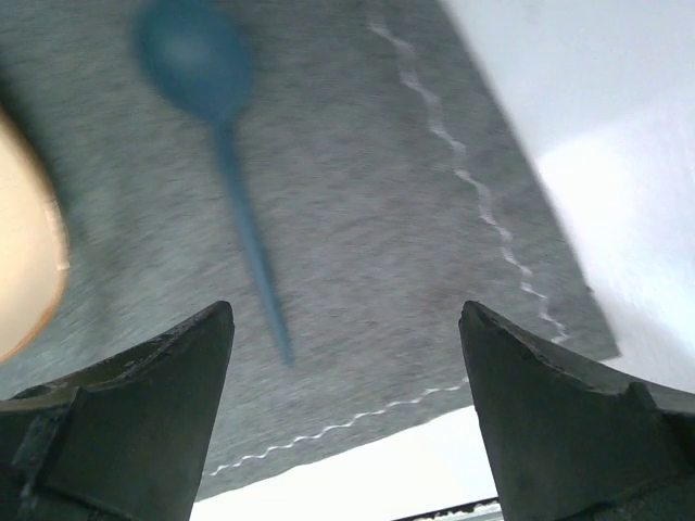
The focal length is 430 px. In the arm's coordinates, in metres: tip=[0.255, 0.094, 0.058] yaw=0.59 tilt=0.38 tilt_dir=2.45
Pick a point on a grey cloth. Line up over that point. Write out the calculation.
Grey cloth: pixel (380, 241)
Spot straight below the gripper: (357, 242)
Error right in the picture ~ 0.010 m
Error up in the picture ~ 0.002 m
Picture right, in the arm's axes = (cos(yaw), sin(yaw)) = (cos(0.59), sin(0.59)) = (0.831, 0.556)
Picture up, in the arm's axes = (-sin(yaw), cos(yaw)) = (-0.556, 0.831)
Move = error right * picture right + error up * picture up = 0.010 * (0.831, 0.556) + 0.002 * (-0.556, 0.831) = (0.007, 0.007) m
Target = tip + move = (0.255, 0.094) + (0.007, 0.007) = (0.262, 0.101) m
Length of the move = sqrt(0.007**2 + 0.007**2) = 0.010 m
Lined up to begin with (within 0.02 m)? 0.010 < 0.02, so yes
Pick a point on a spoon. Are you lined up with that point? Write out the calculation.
Spoon: pixel (193, 54)
Spot straight below the gripper: (357, 242)
Error right in the picture ~ -0.060 m
Error up in the picture ~ 0.078 m
Picture right, in the arm's axes = (cos(yaw), sin(yaw)) = (cos(0.59), sin(0.59)) = (0.831, 0.556)
Picture up, in the arm's axes = (-sin(yaw), cos(yaw)) = (-0.556, 0.831)
Move = error right * picture right + error up * picture up = -0.060 * (0.831, 0.556) + 0.078 * (-0.556, 0.831) = (-0.093, 0.031) m
Target = tip + move = (0.255, 0.094) + (-0.093, 0.031) = (0.162, 0.125) m
Length of the move = sqrt((-0.093)**2 + 0.031**2) = 0.098 m
Lined up (within 0.02 m)? 0.098 >= 0.02, so no
